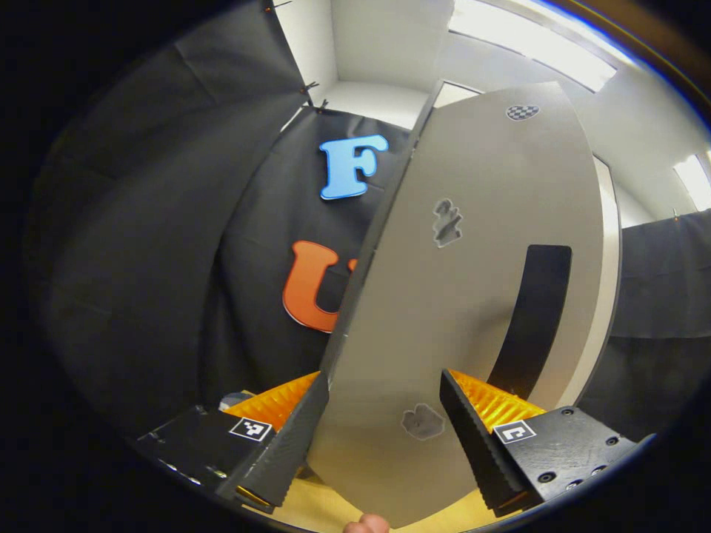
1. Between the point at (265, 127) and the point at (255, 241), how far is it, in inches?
19.3in
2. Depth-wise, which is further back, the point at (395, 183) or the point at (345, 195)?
the point at (345, 195)
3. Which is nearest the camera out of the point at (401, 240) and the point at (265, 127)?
the point at (401, 240)
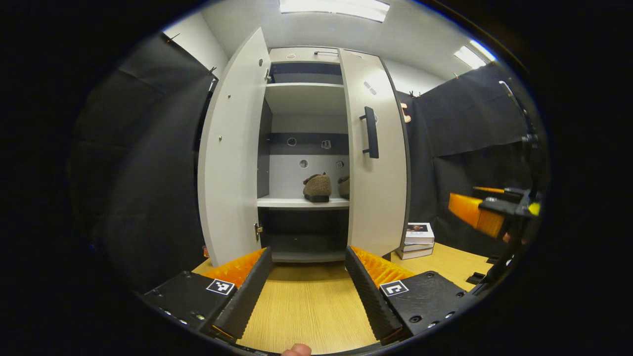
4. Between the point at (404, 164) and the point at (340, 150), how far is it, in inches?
13.9in
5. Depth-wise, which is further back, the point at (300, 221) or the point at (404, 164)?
the point at (300, 221)
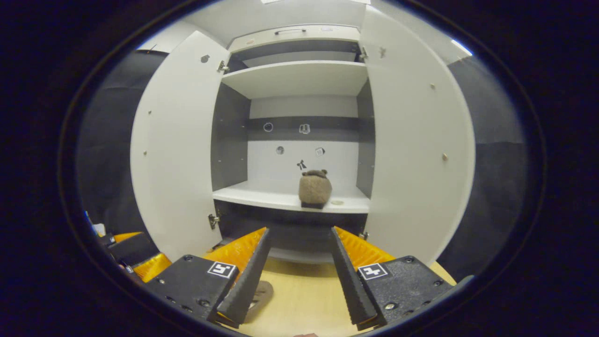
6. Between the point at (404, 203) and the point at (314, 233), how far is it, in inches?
15.9in
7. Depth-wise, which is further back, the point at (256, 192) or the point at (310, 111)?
the point at (310, 111)
